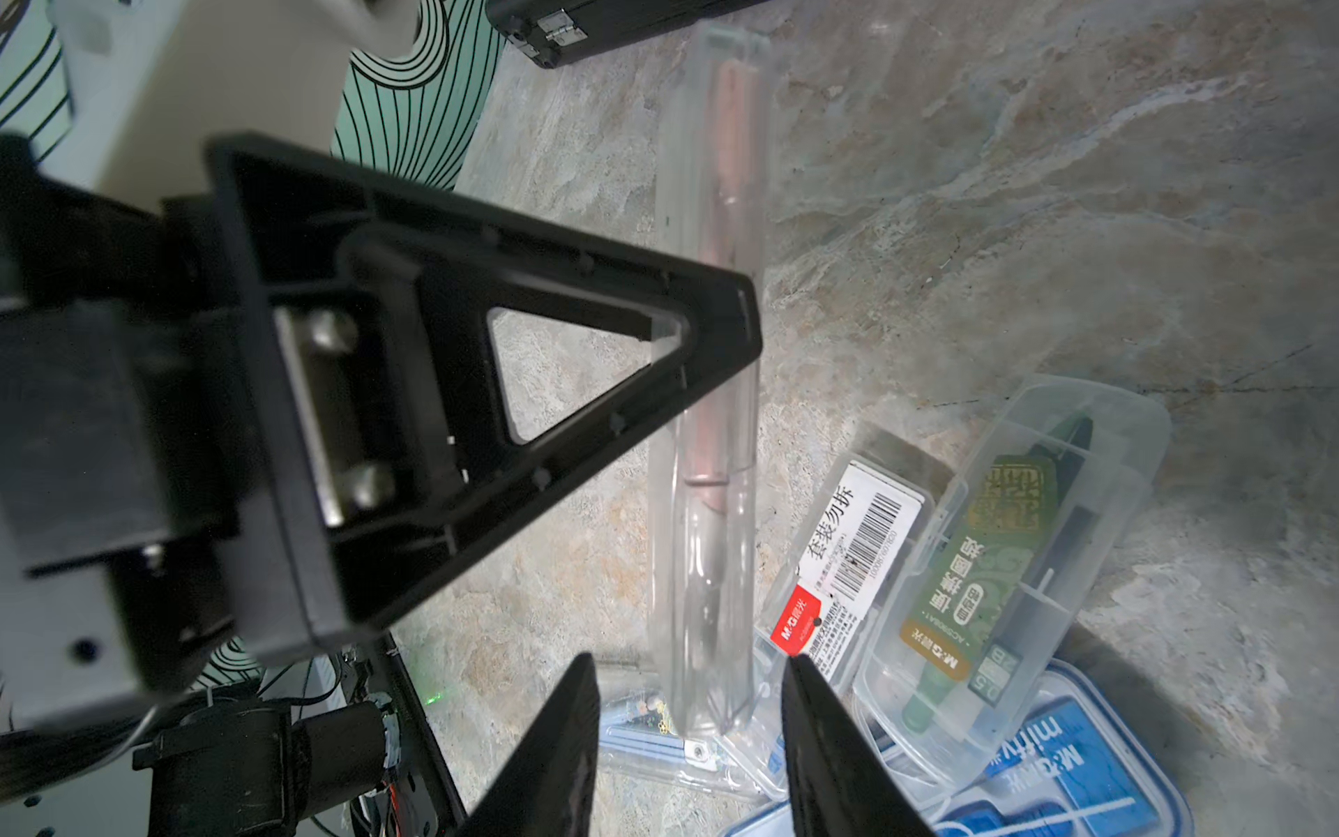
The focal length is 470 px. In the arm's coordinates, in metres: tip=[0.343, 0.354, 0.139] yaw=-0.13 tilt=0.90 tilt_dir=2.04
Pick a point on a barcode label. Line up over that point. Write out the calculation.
Barcode label: at (862, 559)
Where the gripper would land: (846, 614)
Offset right in the image ≈ 0.008 m
Offset up in the image ≈ 0.019 m
Image right, in the arm's axes = (cos(yaw), sin(yaw)) = (cos(-0.13), sin(-0.13)) = (0.992, -0.130)
Image up, in the arm's axes = (-sin(yaw), cos(yaw)) = (0.130, 0.992)
Move = offset right × image right + offset up × image up = 0.008 × (0.992, -0.130) + 0.019 × (0.130, 0.992) = (0.010, 0.018) m
Goal = tip + move = (0.343, 0.354) + (0.010, 0.018) = (0.353, 0.372) m
Distance to move = √(0.010² + 0.018²) = 0.021 m
Lined up before moving (within 0.02 m)? 0.021 ≥ 0.02, so no
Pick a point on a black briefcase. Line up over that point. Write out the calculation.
Black briefcase: at (555, 30)
Where the gripper would land: (846, 614)
Offset right in the image ≈ -0.175 m
Offset up in the image ≈ 0.360 m
Image right, in the arm's axes = (cos(yaw), sin(yaw)) = (cos(-0.13), sin(-0.13)) = (0.992, -0.130)
Image up, in the arm's axes = (-sin(yaw), cos(yaw)) = (0.130, 0.992)
Move = offset right × image right + offset up × image up = -0.175 × (0.992, -0.130) + 0.360 × (0.130, 0.992) = (-0.127, 0.380) m
Goal = tip + move = (0.343, 0.354) + (-0.127, 0.380) = (0.216, 0.734) m
Distance to move = √((-0.127)² + 0.380²) = 0.401 m
Lined up before moving (within 0.02 m)? 0.401 ≥ 0.02, so no
